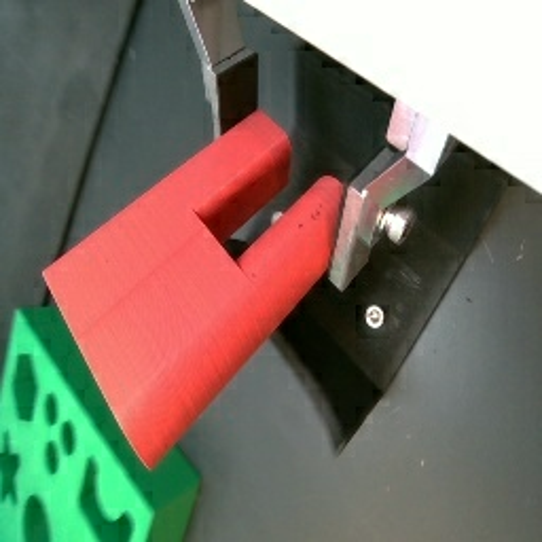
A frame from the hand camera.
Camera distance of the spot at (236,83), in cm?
Around 15.5cm.
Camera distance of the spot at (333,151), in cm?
Around 20.5cm.
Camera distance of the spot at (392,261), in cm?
Around 18.6cm.
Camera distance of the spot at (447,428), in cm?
Around 17.6cm.
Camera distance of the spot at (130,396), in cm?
Around 10.1cm.
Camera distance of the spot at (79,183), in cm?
Around 35.6cm.
